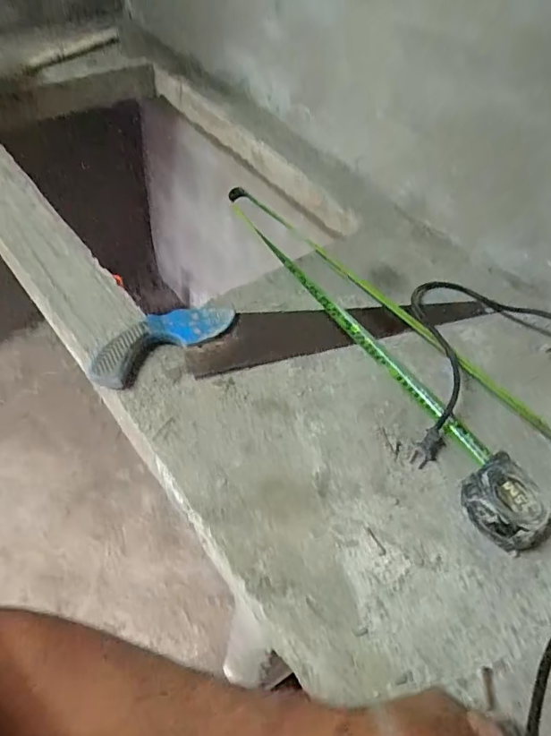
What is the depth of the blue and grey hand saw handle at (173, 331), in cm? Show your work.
Edges: (95, 384), (231, 308)
Physical size ≈ 19.6 cm
Size in pixels = sqrt((231 - 95)^2 + (384 - 308)^2) = 156 px
Focal length ≈ 500 px
Depth = focal length * physical size / size in pixels = 500 * 19.6 / 156 = 62.8 cm
